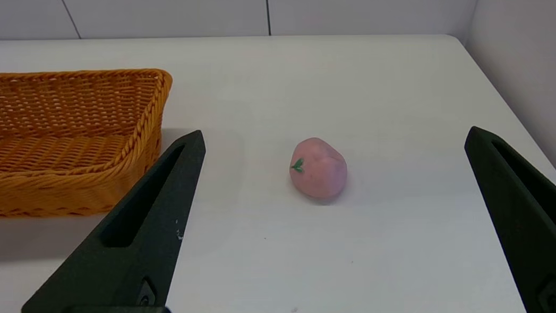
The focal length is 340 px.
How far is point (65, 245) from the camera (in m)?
0.31
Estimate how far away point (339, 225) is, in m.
0.31
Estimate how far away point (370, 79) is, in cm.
52.1
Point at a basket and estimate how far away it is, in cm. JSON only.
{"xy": [148, 119], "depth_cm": 32.9}
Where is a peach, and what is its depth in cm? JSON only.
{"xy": [318, 168], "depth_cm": 30.8}
